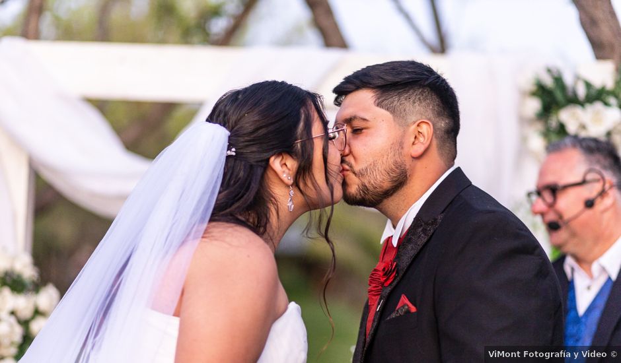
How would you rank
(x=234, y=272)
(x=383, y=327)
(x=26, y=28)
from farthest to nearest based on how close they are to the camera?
1. (x=26, y=28)
2. (x=383, y=327)
3. (x=234, y=272)

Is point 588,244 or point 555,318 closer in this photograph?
point 555,318

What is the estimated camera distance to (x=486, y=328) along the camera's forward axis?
231cm

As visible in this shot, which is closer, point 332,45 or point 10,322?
point 10,322

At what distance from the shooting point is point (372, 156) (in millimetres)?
2924

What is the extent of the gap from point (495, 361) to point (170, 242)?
109 cm

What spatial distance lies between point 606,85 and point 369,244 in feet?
10.3

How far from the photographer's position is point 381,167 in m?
2.92

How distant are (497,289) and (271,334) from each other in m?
0.74

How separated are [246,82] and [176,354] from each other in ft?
10.6

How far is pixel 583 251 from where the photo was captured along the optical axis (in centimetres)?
394

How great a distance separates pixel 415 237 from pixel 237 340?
887 millimetres

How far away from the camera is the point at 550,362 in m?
2.41

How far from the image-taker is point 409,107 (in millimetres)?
2967

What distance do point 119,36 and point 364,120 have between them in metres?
6.25

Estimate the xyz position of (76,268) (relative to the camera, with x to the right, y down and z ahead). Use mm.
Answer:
(-2747, 1027, 8680)

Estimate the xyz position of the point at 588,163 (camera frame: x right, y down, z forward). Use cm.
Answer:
(153, -10, 408)

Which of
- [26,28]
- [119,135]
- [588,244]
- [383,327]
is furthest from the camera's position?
[119,135]

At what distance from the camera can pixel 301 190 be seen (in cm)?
262

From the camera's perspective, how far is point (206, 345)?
2109mm

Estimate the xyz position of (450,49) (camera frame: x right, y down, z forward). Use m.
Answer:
(1.50, -1.42, 7.92)

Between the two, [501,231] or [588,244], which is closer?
[501,231]

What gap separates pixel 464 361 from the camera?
2322 millimetres
